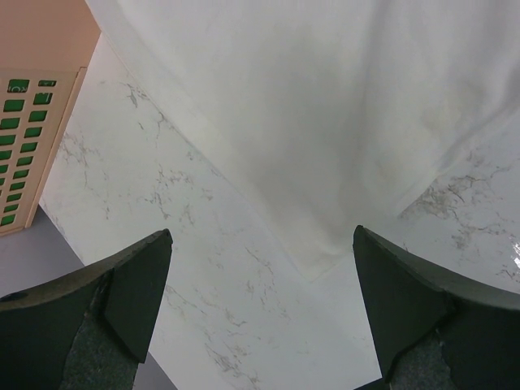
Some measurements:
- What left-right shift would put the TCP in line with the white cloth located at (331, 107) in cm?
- 3.9 centimetres to the right.
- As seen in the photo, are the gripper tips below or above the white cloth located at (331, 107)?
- Below.
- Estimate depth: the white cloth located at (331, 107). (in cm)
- About 18.0 centimetres.
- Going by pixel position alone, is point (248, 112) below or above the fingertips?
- Above.
